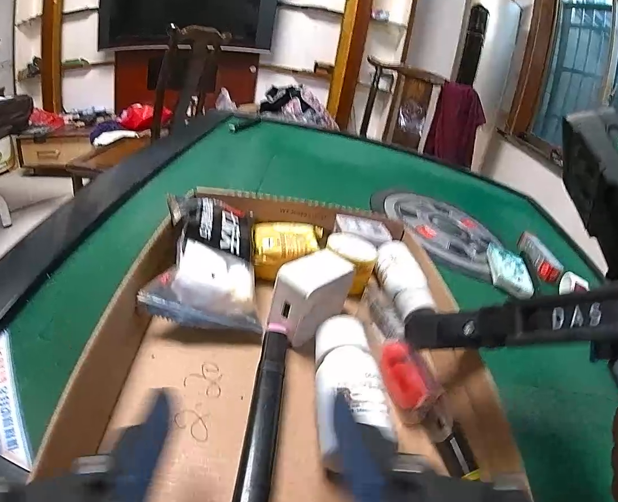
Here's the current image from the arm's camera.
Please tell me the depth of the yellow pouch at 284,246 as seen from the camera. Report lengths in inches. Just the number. 10.0
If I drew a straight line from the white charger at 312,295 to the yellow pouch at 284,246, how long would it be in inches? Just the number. 2.9
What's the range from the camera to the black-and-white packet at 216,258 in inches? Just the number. 7.9
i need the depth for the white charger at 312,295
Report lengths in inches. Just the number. 7.3
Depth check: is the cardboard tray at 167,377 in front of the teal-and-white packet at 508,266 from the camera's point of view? yes
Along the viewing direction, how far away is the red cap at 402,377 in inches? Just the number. 7.1
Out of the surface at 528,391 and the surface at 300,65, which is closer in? surface at 528,391
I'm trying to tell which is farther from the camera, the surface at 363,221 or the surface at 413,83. surface at 413,83
